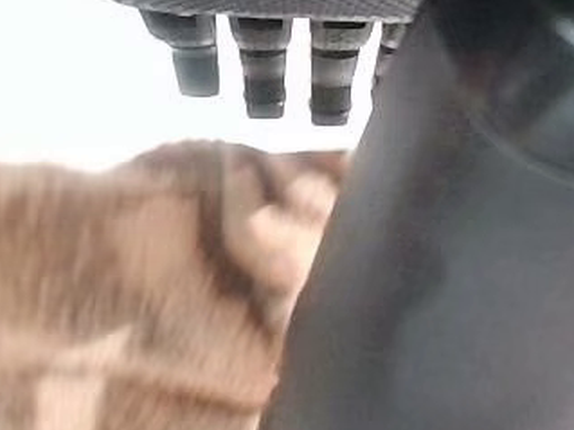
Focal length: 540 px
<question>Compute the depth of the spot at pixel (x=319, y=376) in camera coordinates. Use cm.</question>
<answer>7.3 centimetres or so.</answer>
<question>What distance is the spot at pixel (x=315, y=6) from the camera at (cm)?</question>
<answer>The spot at pixel (x=315, y=6) sits about 7.6 centimetres away.</answer>
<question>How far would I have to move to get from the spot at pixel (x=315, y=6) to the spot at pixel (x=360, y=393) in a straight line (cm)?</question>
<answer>5.2 centimetres or so.</answer>
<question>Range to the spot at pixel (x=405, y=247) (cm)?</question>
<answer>About 6.1 centimetres from the camera.</answer>
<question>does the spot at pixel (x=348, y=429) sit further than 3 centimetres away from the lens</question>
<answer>yep</answer>
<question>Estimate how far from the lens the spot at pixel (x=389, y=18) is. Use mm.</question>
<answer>77 millimetres, roughly.</answer>
